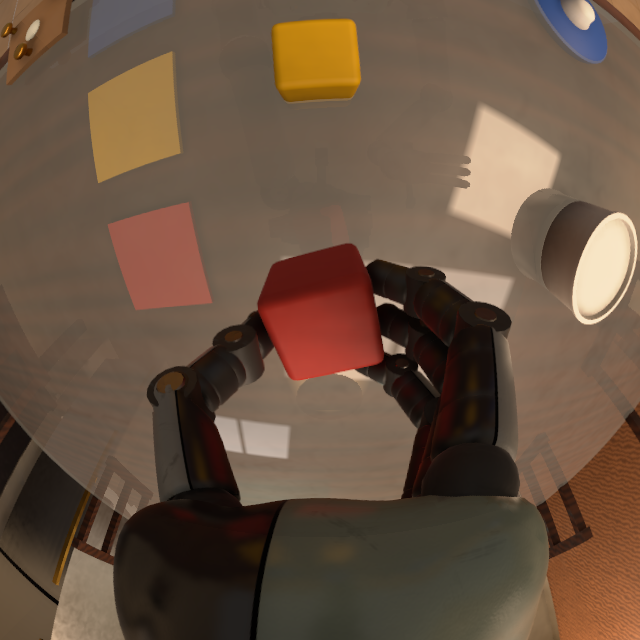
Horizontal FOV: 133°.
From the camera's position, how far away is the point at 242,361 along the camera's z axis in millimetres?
108

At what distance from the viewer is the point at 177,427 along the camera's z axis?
0.231 feet

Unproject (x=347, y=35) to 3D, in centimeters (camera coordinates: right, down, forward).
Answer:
(1.5, -15.4, 9.2)

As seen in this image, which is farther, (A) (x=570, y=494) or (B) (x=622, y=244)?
(A) (x=570, y=494)

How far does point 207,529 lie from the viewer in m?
0.03

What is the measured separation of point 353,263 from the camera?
0.371 feet

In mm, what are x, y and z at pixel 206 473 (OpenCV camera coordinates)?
(-29, 40, 60)

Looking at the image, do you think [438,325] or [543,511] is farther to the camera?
[543,511]

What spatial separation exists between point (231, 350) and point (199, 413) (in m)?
0.03

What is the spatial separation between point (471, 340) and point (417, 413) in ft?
0.17

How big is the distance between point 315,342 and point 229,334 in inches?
1.45

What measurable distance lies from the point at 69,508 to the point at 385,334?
199.7 cm

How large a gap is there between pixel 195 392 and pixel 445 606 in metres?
0.09

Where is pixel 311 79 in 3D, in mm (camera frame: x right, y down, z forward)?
(-5, -129, 109)

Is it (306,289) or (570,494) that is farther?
(570,494)

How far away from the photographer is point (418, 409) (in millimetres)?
105

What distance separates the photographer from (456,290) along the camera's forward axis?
0.286 ft

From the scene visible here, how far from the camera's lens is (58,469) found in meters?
1.06

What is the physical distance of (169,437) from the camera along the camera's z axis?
67 mm

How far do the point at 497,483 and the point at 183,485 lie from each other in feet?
0.22

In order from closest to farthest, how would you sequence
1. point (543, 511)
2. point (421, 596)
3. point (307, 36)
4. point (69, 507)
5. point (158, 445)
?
point (421, 596)
point (158, 445)
point (307, 36)
point (543, 511)
point (69, 507)

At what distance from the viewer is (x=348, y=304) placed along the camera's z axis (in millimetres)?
108

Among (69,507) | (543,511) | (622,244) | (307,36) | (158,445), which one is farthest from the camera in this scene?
(69,507)
